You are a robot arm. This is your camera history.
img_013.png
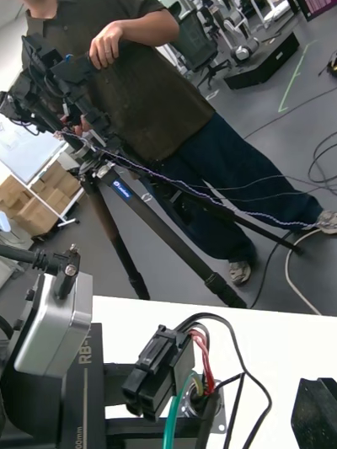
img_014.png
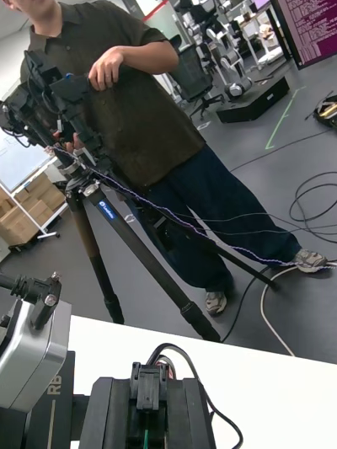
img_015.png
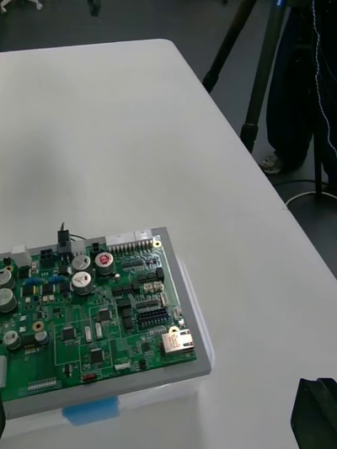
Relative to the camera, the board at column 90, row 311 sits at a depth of 0.30 m.
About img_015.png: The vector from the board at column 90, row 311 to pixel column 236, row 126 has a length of 2.08 m.
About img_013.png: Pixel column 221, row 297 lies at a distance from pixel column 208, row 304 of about 0.87 m.
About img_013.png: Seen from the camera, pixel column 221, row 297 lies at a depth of 0.95 m.
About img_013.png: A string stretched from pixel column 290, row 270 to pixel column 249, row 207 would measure 0.39 m.
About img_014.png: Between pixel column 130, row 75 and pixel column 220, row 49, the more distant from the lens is pixel column 220, row 49.
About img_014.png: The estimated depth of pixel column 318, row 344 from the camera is 1.27 m.
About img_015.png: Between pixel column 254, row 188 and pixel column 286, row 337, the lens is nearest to pixel column 286, row 337.
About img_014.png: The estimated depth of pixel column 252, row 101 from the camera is 3.56 m.
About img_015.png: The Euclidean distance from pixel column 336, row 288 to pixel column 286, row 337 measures 0.12 m.
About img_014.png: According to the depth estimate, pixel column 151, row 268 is 0.91 m from the camera.
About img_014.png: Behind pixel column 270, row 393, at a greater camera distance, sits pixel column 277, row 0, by 0.90 m.
